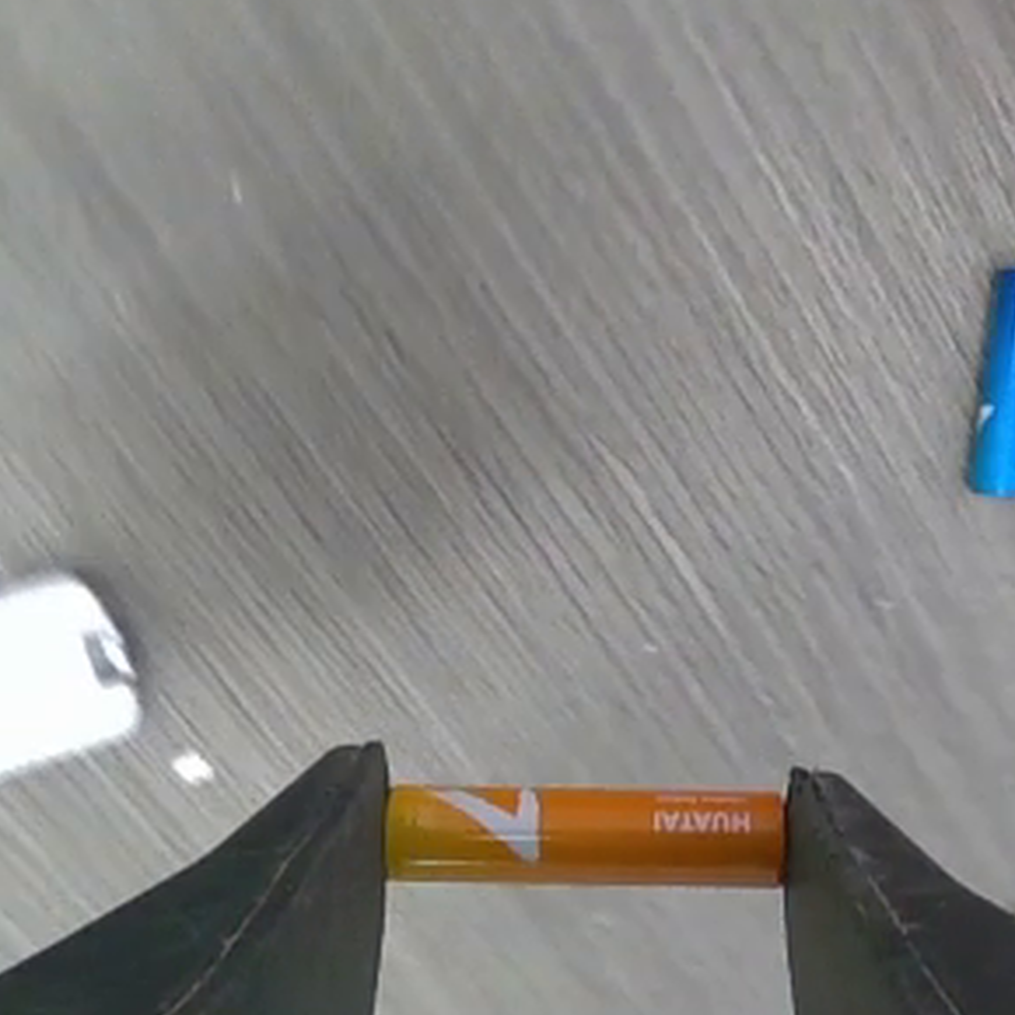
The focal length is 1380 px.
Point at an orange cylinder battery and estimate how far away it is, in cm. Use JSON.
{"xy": [453, 834], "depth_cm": 14.3}
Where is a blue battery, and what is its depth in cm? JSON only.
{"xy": [1013, 362], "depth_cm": 25.6}
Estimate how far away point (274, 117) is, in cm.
21.7
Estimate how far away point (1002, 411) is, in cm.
25.8
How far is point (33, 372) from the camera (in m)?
0.214
